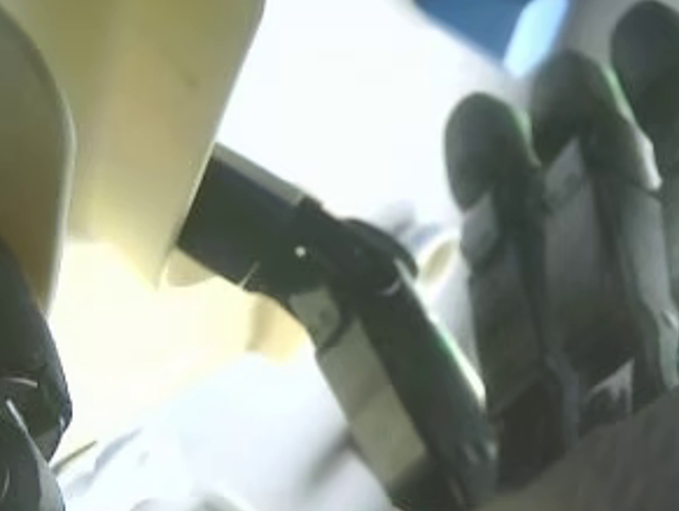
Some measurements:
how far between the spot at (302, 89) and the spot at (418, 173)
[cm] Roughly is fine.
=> 9
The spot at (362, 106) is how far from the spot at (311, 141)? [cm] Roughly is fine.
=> 2
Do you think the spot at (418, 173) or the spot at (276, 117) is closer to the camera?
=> spot at (276, 117)
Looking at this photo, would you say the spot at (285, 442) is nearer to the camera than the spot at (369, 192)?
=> no
